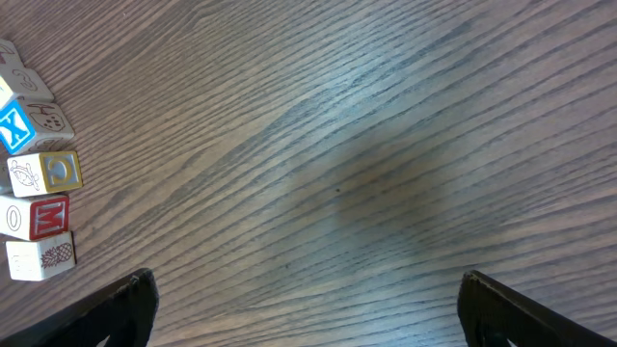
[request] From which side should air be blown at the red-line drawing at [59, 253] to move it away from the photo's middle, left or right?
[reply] right
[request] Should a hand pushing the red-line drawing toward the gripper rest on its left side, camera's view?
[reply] yes
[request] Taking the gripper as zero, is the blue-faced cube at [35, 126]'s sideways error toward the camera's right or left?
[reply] left
